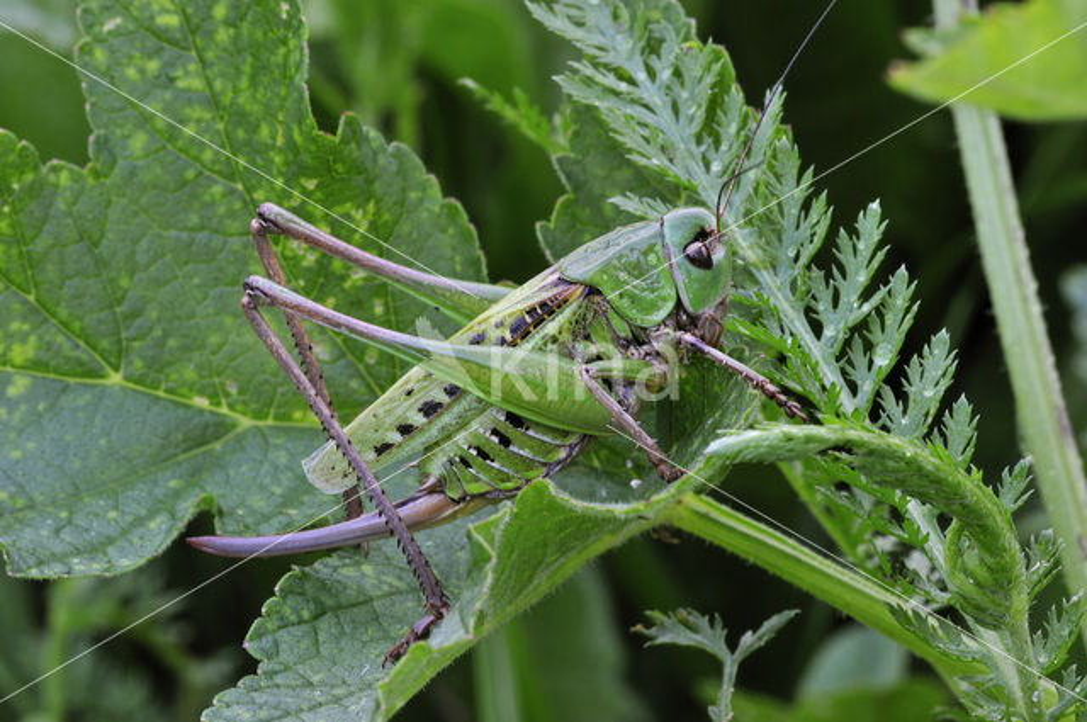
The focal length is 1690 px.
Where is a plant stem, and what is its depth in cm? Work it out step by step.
Location: (807, 571)
Endpoints: (681, 500), (980, 670)
Size in the image = √((980 − 681)² + (670 − 500)²) = 344 px
Actual size ≈ 2.6 cm
Distance from the camera = focal length × actual size / size in the image = 1690 × 2.6 / 344 = 12.8 cm
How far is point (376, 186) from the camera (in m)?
0.143
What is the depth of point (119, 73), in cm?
14.2
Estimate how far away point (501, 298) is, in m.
0.148
